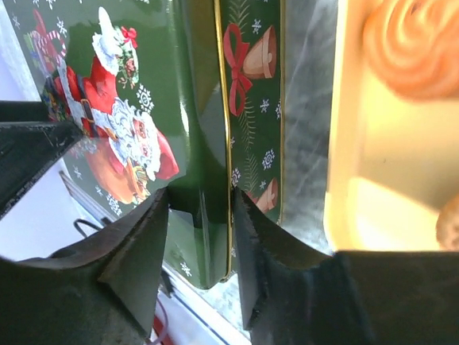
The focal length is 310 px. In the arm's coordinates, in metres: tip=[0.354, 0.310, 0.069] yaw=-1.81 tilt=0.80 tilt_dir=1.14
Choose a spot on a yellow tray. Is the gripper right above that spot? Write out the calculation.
Yellow tray: pixel (364, 152)
Where the gripper would land: (200, 196)
Error right in the image ≈ 0.049 m
Error up in the image ≈ 0.027 m
Image right, in the arm's axes = (cos(yaw), sin(yaw)) = (cos(-1.81), sin(-1.81)) = (-0.237, -0.972)
Image up, in the arm's axes = (-sin(yaw), cos(yaw)) = (0.972, -0.237)
Move = error right · image right + error up · image up = 0.049 · (-0.237, -0.972) + 0.027 · (0.972, -0.237) = (0.015, -0.054) m
Goal = tip + move = (0.354, 0.310) + (0.015, -0.054) = (0.369, 0.256) m
Length of the move = √(0.015² + (-0.054)²) = 0.056 m
Lined up (within 0.02 m)? 0.056 ≥ 0.02, so no
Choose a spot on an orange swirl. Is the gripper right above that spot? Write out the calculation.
Orange swirl: pixel (415, 33)
Where the gripper would land: (200, 196)
Error right in the image ≈ 0.051 m
Error up in the image ≈ 0.079 m
Image right, in the arm's axes = (cos(yaw), sin(yaw)) = (cos(-1.81), sin(-1.81)) = (-0.237, -0.972)
Image up, in the arm's axes = (-sin(yaw), cos(yaw)) = (0.972, -0.237)
Move = error right · image right + error up · image up = 0.051 · (-0.237, -0.972) + 0.079 · (0.972, -0.237) = (0.065, -0.068) m
Goal = tip + move = (0.354, 0.310) + (0.065, -0.068) = (0.419, 0.242) m
Length of the move = √(0.065² + (-0.068)²) = 0.094 m
Lined up (within 0.02 m)? 0.094 ≥ 0.02, so no
